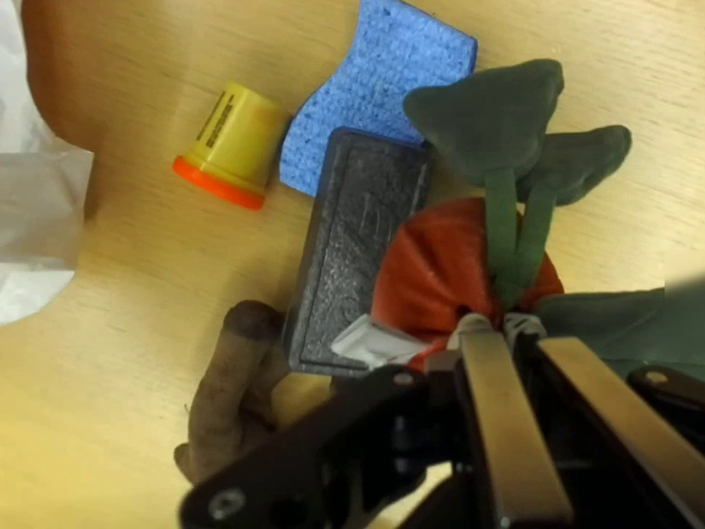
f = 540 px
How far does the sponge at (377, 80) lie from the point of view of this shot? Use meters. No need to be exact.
The photo places the sponge at (377, 80) at a depth of 0.26m.
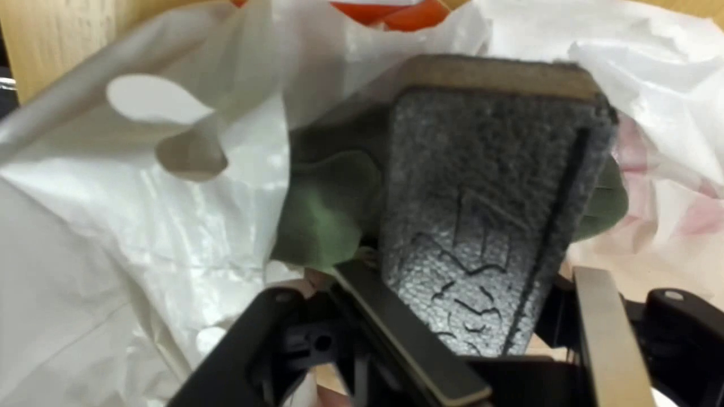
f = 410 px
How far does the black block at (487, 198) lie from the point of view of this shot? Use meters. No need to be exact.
The photo places the black block at (487, 198) at a depth of 0.11m.
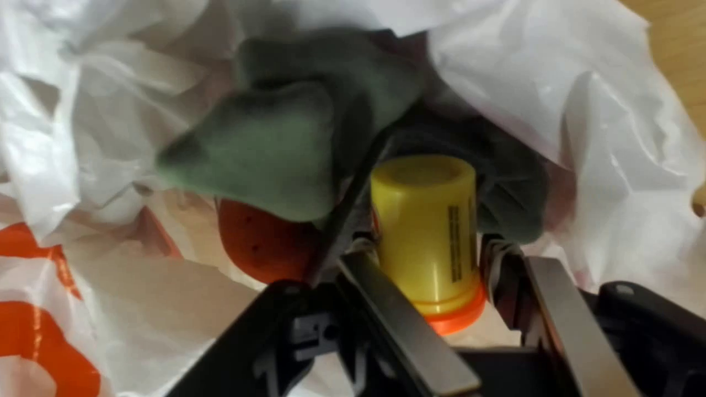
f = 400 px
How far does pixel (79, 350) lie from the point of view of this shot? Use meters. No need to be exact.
The photo places pixel (79, 350) at a depth of 0.19m.
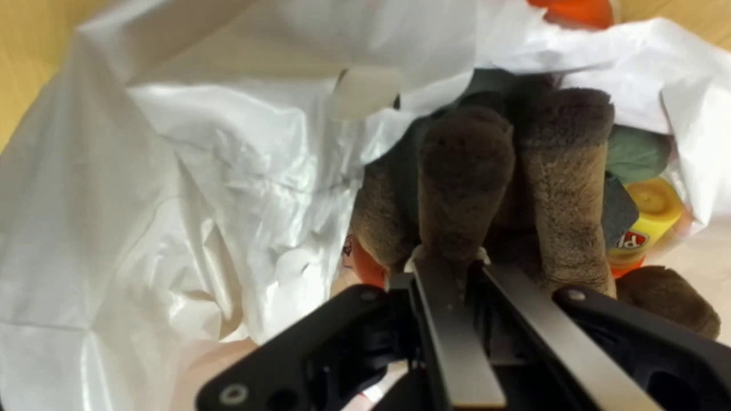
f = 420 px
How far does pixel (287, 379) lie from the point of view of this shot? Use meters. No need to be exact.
The photo places pixel (287, 379) at a depth of 0.08m.
